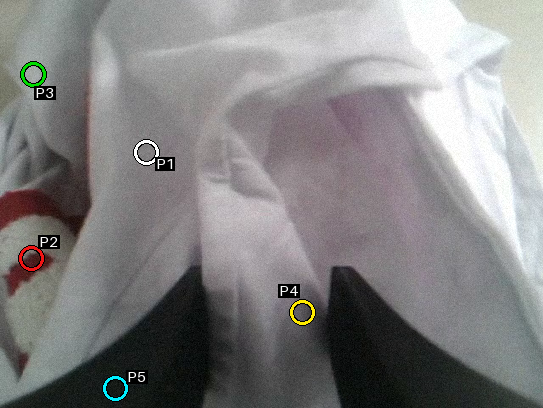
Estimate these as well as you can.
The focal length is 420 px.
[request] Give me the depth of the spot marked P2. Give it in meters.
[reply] 0.139
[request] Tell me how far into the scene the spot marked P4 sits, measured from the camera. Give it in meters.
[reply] 0.108
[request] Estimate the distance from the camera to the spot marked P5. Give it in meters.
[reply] 0.062
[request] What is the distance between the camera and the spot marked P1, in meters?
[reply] 0.121
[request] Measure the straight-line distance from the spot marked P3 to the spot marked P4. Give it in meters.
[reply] 0.121
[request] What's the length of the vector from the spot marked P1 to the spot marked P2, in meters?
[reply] 0.058
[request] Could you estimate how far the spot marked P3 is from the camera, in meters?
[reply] 0.146
